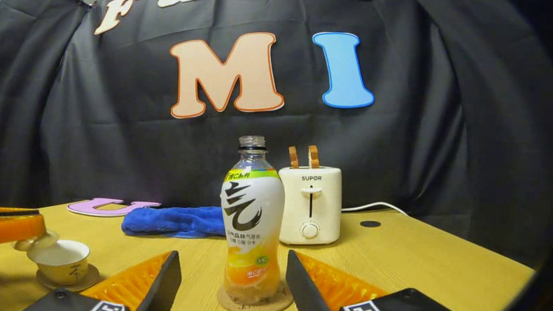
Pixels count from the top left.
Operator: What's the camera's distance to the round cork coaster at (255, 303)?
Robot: roughly 217 mm
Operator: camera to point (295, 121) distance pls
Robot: roughly 754 mm
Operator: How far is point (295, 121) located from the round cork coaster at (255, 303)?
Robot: roughly 637 mm
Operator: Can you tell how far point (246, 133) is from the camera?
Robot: roughly 758 mm
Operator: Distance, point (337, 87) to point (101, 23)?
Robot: roughly 1264 mm
